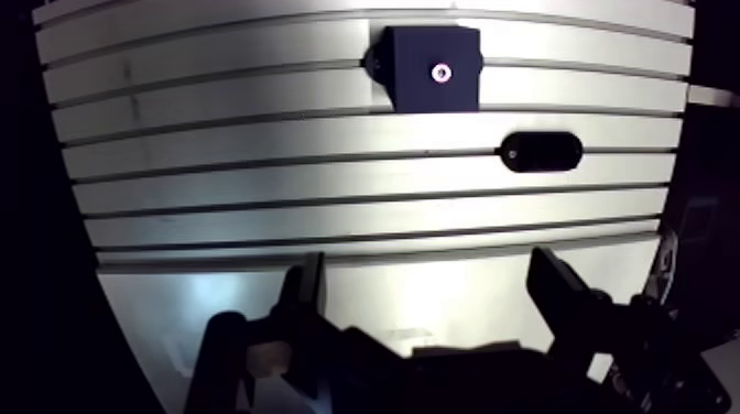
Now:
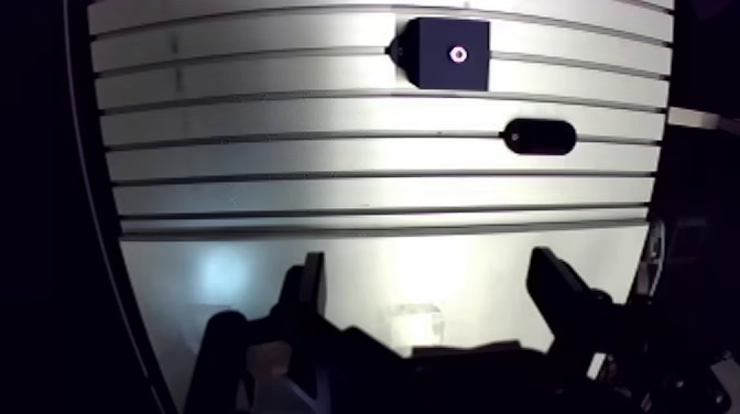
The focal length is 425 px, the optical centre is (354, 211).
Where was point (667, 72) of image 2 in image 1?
[686, 72]
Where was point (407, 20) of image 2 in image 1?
[383, 27]
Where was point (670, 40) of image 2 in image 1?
[689, 35]
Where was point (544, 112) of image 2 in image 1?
[545, 124]
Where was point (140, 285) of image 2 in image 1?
[124, 315]
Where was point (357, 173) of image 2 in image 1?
[341, 199]
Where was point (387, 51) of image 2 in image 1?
[361, 63]
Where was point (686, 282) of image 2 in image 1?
[697, 262]
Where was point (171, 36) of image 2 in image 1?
[123, 61]
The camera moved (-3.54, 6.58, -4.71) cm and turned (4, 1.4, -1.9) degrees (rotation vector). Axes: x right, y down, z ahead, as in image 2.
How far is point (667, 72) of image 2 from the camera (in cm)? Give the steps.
Match in image 1: (686, 72)
Lens distortion: too large to triangulate
Depth by eye ~ 46.3 cm
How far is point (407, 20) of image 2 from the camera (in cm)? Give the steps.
Match in image 1: (383, 27)
Lens distortion: too large to triangulate
Depth by eye ~ 44.4 cm
